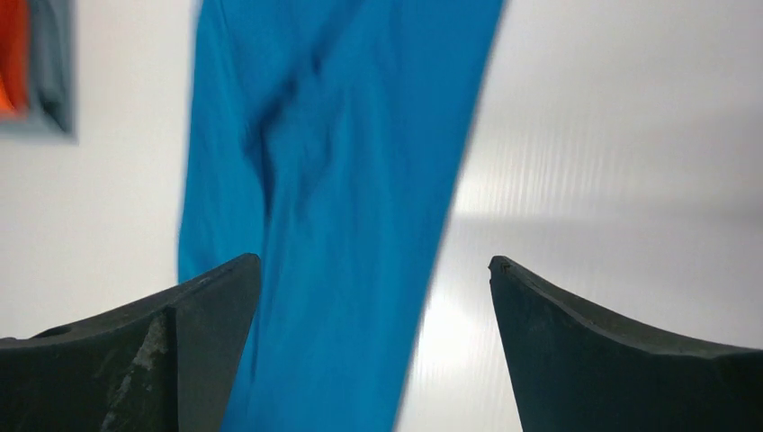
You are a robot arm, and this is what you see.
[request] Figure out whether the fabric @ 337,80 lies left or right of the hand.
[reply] Left
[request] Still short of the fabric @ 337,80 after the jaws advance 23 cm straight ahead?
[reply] No
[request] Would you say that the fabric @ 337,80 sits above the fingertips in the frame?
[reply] Yes
